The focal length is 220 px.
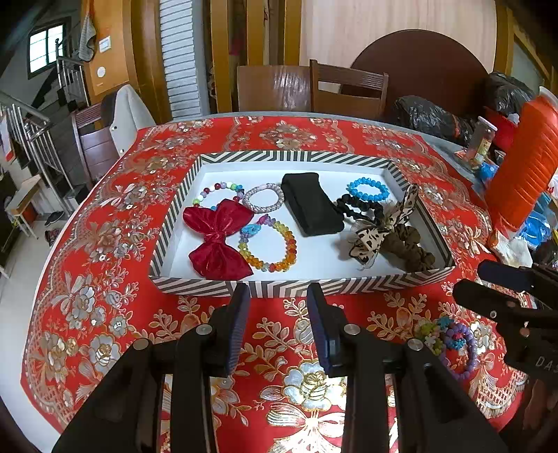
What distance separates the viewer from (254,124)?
498 millimetres

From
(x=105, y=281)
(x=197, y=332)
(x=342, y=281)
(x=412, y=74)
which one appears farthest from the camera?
(x=412, y=74)

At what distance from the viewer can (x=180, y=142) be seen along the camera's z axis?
445 millimetres

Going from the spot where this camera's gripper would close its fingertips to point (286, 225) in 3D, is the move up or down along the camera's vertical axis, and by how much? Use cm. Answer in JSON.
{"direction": "up", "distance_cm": 4.5}

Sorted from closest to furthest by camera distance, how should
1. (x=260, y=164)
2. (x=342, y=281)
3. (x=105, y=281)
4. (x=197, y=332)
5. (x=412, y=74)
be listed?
(x=197, y=332) < (x=342, y=281) < (x=105, y=281) < (x=260, y=164) < (x=412, y=74)

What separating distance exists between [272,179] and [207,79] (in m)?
1.101

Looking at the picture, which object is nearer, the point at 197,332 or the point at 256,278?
the point at 197,332

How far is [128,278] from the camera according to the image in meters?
0.208

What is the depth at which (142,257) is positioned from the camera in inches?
9.03

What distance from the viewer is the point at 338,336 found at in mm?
74

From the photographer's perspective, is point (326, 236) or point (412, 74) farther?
point (412, 74)

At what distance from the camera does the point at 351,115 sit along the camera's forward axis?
861mm

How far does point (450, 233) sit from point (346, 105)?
0.822m

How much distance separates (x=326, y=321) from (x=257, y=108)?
42.40 inches

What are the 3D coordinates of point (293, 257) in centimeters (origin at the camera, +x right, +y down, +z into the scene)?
(1.5, 2.5, 23.0)

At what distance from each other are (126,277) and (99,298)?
49 mm

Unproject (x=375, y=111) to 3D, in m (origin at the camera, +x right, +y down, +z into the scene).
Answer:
(0.466, -0.598, 0.843)

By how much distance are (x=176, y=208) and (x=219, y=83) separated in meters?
0.978

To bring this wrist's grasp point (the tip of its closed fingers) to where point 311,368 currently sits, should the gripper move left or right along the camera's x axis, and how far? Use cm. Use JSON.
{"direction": "right", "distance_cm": 2.8}

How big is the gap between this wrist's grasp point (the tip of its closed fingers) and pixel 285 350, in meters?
0.078

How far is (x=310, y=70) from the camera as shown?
73.7cm

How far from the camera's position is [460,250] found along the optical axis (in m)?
0.244

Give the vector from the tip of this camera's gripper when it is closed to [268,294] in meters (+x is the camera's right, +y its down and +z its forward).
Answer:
(-0.010, 0.021, 0.061)

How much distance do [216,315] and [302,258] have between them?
147 millimetres

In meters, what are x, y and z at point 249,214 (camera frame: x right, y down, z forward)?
(-0.036, -0.024, 0.257)

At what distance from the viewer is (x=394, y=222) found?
0.243 m

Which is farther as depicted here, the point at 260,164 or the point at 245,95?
the point at 245,95
